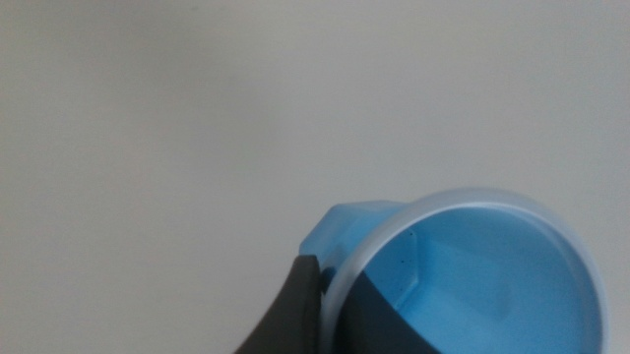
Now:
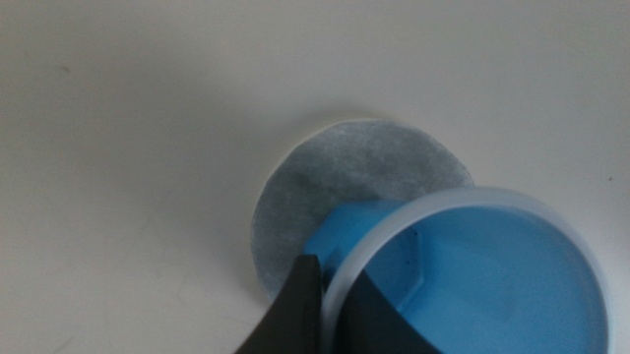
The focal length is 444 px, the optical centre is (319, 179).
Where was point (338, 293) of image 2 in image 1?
on the gripper
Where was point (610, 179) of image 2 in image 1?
out of view
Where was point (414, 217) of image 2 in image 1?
moved
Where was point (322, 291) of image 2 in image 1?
on the gripper
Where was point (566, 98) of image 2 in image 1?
out of view
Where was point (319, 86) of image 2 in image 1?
out of view
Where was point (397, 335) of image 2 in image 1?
on the gripper
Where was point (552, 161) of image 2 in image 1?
out of view
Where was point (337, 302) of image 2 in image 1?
on the gripper
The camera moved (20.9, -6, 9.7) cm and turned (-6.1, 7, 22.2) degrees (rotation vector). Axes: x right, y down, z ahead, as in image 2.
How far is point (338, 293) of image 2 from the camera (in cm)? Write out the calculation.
Match in image 1: it moves with the camera, so can't triangulate
Depth ~ 9.5 cm
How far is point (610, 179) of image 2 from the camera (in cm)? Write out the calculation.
Match in image 1: out of view, so can't triangulate
Depth ~ 17.9 cm
